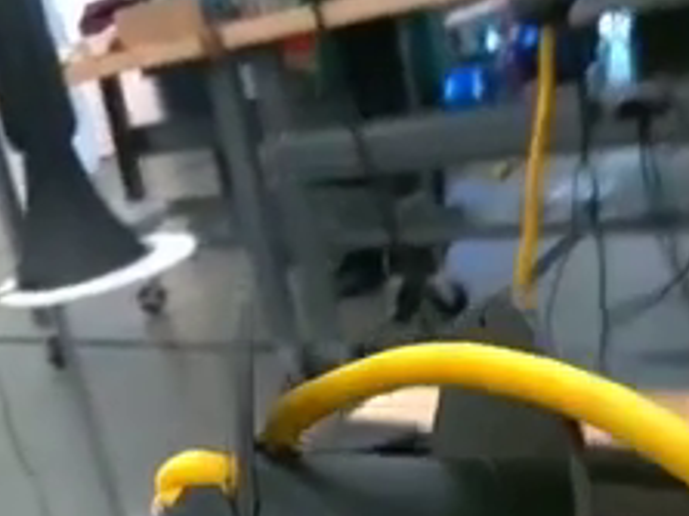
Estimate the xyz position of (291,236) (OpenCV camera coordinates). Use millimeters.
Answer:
(-147, -55, 2696)

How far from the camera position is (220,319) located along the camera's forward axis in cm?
353.7

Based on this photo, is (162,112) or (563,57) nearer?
(563,57)

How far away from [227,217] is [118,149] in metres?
0.575

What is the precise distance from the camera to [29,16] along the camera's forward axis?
68.43 inches

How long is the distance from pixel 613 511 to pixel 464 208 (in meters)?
2.181

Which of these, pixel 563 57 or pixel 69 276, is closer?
pixel 563 57

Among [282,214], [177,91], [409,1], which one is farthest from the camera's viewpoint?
[177,91]

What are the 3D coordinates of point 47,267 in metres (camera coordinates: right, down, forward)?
(-0.548, 0.014, 1.801)

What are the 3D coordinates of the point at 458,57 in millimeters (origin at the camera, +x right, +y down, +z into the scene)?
(256, -472, 2534)

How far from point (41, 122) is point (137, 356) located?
172.1 centimetres

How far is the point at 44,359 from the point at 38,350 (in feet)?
0.461

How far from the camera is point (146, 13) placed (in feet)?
8.419

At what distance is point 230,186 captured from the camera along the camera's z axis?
9.093 ft

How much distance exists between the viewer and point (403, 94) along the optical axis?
8.513 ft

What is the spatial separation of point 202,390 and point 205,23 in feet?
3.566

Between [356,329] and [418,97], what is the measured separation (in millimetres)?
759

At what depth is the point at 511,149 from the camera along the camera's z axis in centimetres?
221.9

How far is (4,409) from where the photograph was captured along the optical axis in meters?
3.123

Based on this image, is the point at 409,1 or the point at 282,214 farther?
the point at 282,214

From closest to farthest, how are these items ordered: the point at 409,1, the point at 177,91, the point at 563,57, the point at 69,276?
the point at 563,57
the point at 69,276
the point at 409,1
the point at 177,91

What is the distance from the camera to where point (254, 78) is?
8.403 feet

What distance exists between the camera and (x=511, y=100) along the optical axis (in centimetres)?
223.4
